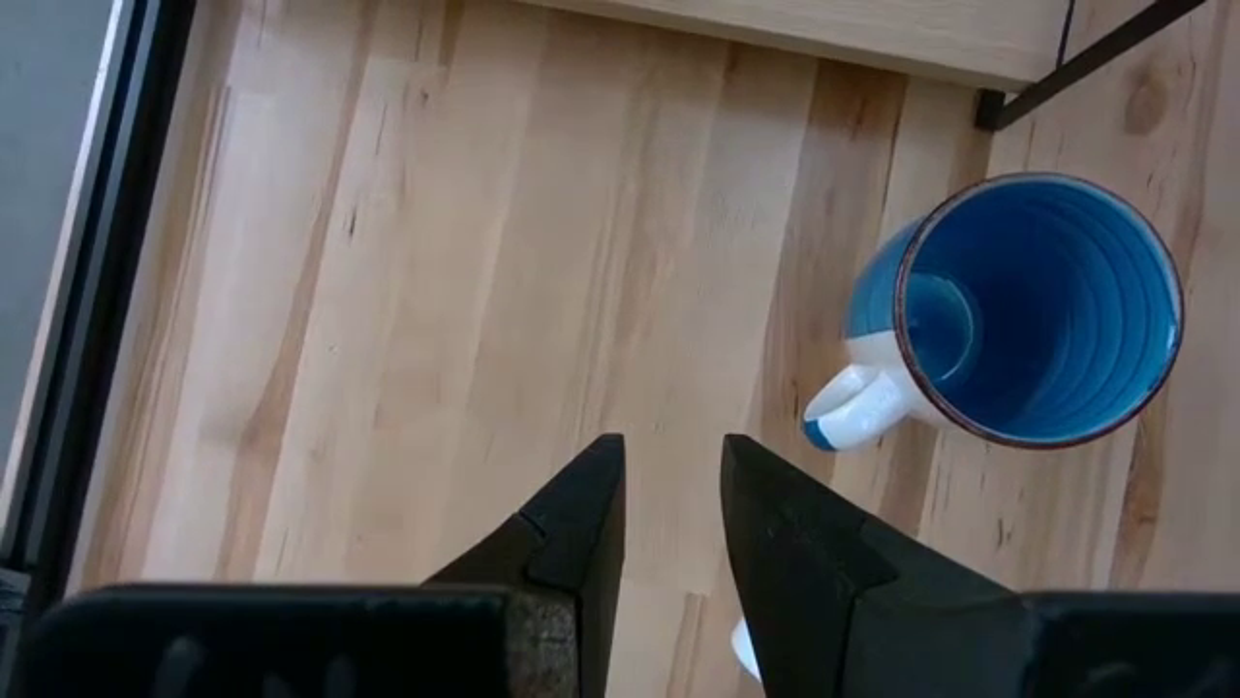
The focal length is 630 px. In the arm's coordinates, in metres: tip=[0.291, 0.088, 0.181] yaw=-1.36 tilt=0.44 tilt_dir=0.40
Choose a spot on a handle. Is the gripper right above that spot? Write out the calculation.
Handle: at (863, 404)
Spot straight below the gripper: (683, 427)
Offset right in the picture ≈ 0.062 m
Offset up in the picture ≈ 0.010 m
Picture right, in the arm's axes = (cos(yaw), sin(yaw)) = (cos(-1.36), sin(-1.36)) = (0.209, -0.978)
Picture up, in the arm's axes = (-sin(yaw), cos(yaw)) = (0.978, 0.209)
Move = offset right · picture right + offset up · picture up = 0.062 · (0.209, -0.978) + 0.010 · (0.978, 0.209) = (0.023, -0.059) m
New position = tip + move = (0.291, 0.088) + (0.023, -0.059) = (0.314, 0.029) m
Distance to move = √(0.023² + (-0.059)²) = 0.063 m
Lined up (within 0.02 m)? 0.063 ≥ 0.02, so no
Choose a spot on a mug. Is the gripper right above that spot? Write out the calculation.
Mug: at (1014, 326)
Spot straight below the gripper: (683, 427)
Offset right in the picture ≈ 0.138 m
Offset up in the picture ≈ 0.042 m
Picture right, in the arm's axes = (cos(yaw), sin(yaw)) = (cos(-1.36), sin(-1.36)) = (0.209, -0.978)
Picture up, in the arm's axes = (-sin(yaw), cos(yaw)) = (0.978, 0.209)
Move = offset right · picture right + offset up · picture up = 0.138 · (0.209, -0.978) + 0.042 · (0.978, 0.209) = (0.070, -0.126) m
New position = tip + move = (0.291, 0.088) + (0.070, -0.126) = (0.361, -0.038) m
Distance to move = √(0.070² + (-0.126)²) = 0.144 m
Lined up (within 0.02 m)? 0.144 ≥ 0.02, so no
